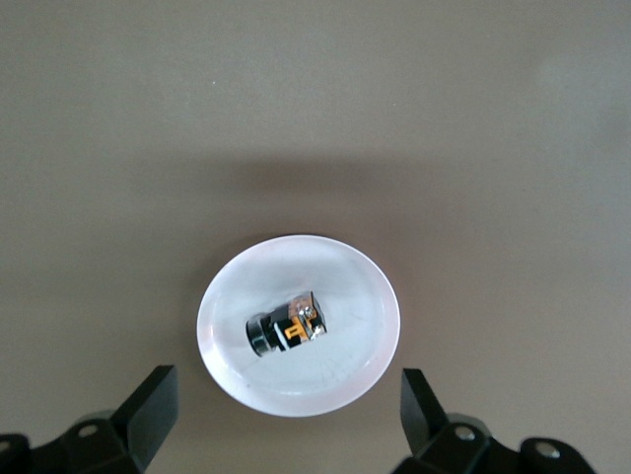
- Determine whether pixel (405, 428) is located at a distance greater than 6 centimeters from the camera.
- yes
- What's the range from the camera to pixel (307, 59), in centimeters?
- 30.2 centimeters from the camera.
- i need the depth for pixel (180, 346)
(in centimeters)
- Maybe 36.0 centimeters.
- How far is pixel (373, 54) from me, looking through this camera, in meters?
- Maybe 0.305 meters.
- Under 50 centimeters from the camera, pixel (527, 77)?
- yes
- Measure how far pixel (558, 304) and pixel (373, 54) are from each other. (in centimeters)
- Best guess: 30.4 centimeters.
